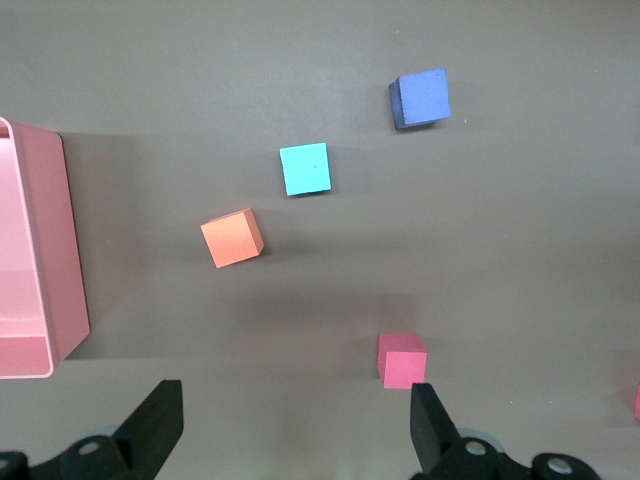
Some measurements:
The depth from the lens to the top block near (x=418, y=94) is 47.4 cm.
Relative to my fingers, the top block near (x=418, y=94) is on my right.
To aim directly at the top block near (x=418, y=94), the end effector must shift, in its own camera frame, up.
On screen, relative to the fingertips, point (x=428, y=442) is lower.
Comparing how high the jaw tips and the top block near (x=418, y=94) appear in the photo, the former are lower.
